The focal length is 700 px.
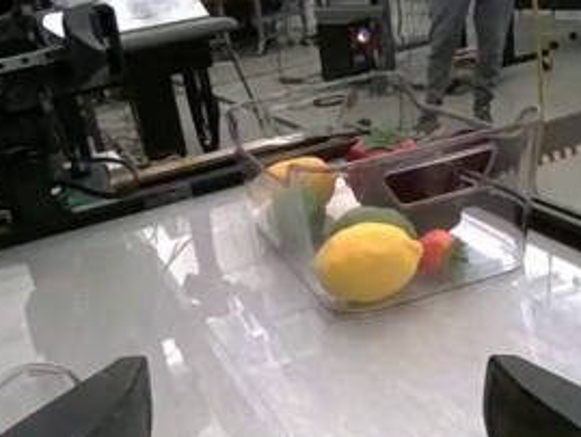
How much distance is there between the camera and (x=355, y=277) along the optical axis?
0.46 meters

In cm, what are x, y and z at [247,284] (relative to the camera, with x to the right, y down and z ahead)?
(-3.4, 5.1, 53.8)

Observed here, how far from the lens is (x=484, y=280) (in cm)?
46.2

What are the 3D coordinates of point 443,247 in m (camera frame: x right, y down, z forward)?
(0.096, 0.019, 0.453)

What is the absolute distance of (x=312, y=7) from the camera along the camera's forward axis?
4.78 meters

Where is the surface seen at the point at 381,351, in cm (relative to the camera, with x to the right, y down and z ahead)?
(5.2, 7.8, 41.1)

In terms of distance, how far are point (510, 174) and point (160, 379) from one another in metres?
0.25

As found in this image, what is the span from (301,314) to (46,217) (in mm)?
343

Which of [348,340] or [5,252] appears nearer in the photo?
[348,340]

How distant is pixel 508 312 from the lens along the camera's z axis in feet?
1.38

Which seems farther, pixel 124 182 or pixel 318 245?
pixel 124 182

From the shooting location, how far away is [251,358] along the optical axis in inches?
17.14

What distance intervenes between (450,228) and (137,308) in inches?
9.75

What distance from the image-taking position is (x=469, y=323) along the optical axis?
16.48 inches

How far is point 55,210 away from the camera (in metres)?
0.70

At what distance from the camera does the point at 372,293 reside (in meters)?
0.46

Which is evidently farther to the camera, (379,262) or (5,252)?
(5,252)

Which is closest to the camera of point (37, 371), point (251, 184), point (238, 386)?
point (238, 386)

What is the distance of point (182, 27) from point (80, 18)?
0.52 m

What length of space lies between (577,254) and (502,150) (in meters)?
0.09

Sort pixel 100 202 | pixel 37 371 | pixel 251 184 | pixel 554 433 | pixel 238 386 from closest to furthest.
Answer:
pixel 554 433 → pixel 238 386 → pixel 37 371 → pixel 251 184 → pixel 100 202

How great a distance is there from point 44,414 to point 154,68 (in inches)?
40.68

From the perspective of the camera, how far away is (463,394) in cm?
35.5
